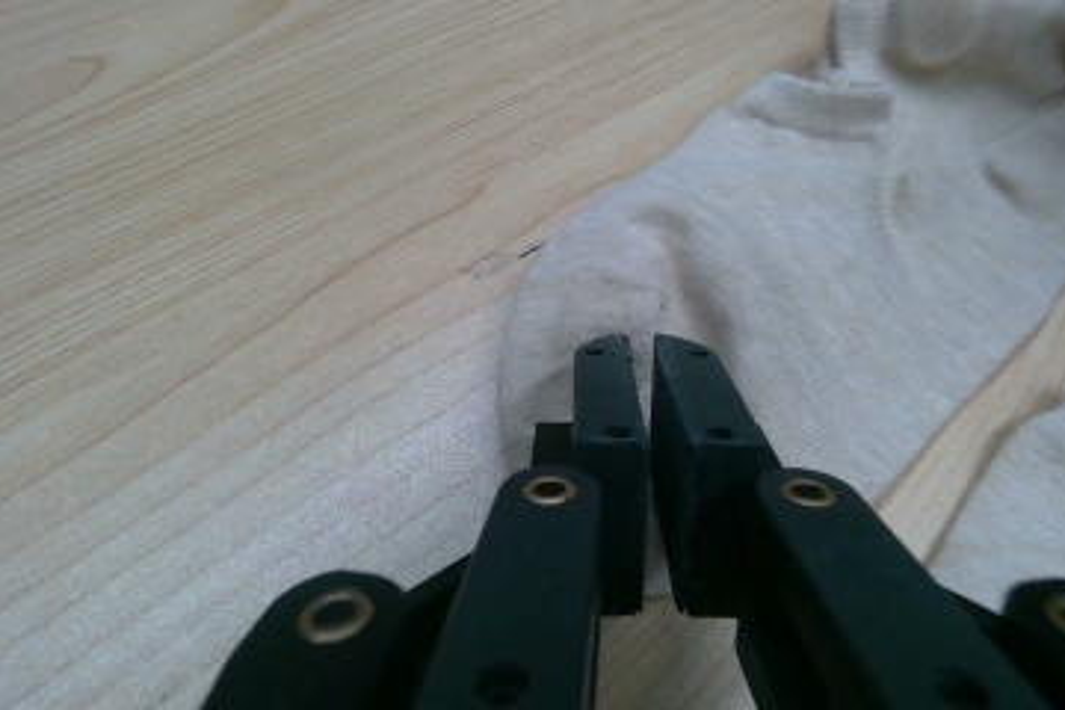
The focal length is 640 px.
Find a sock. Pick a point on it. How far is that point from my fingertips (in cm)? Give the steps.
Where the fingertips would meet: pixel (631, 398), depth ~ 11.4 cm
Sock: pixel (850, 241), depth ~ 12.4 cm
Ahead = object depth - fingertip depth = 12.4 - 11.4 = 1.0 cm
Right of the fingertips ~ 4.3 cm
Down from the fingertips ~ -3.0 cm
Distance = sqrt(ahead**2 + right**2 + down**2) = sqrt(1.0**2 + 4.3**2 + (-3.0)**2) = 5.3 cm
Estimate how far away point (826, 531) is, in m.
0.061
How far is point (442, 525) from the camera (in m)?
0.104
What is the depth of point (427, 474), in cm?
10.9
